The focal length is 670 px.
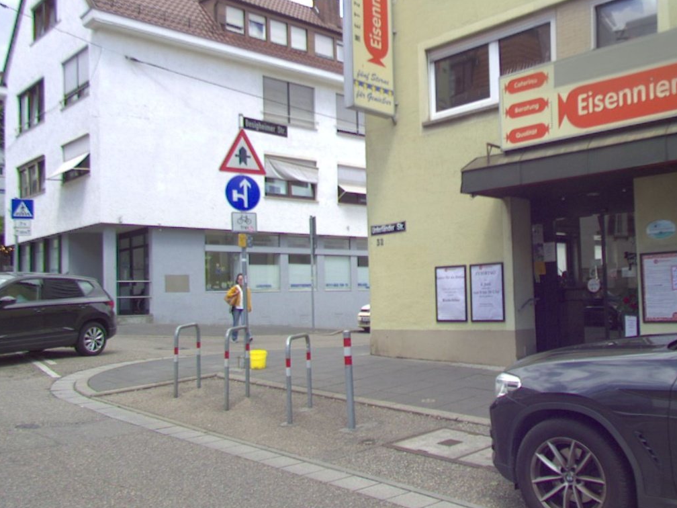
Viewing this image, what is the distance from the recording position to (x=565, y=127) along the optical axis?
8.18 metres

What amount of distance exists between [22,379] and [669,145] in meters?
9.76

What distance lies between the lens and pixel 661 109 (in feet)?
23.9

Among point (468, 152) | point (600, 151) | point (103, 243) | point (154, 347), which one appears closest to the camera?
point (600, 151)

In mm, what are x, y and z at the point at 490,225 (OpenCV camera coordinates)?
(2346, -425, 10058)

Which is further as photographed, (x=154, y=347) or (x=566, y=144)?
(x=154, y=347)

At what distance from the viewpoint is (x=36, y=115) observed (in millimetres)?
25719

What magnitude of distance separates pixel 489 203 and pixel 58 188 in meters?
17.2

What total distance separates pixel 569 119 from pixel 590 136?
1.17ft

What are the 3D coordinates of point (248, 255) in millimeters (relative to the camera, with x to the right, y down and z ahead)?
(-3063, 44, 23884)

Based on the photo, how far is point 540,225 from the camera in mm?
10440

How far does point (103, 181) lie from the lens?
20571 mm

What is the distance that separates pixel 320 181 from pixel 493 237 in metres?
15.8

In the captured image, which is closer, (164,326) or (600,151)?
(600,151)

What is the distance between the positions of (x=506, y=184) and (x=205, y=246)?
608 inches

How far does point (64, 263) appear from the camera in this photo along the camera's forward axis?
23265mm

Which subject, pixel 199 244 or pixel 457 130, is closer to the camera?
pixel 457 130

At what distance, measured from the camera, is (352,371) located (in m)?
10.4

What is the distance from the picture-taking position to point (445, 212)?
10.7 meters

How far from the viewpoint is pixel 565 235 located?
10.3m

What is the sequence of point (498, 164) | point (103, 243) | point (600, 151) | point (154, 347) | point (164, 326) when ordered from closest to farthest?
1. point (600, 151)
2. point (498, 164)
3. point (154, 347)
4. point (164, 326)
5. point (103, 243)

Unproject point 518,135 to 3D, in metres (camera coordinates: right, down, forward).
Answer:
(2.39, -1.53, 8.70)

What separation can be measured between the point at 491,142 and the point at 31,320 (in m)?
8.55
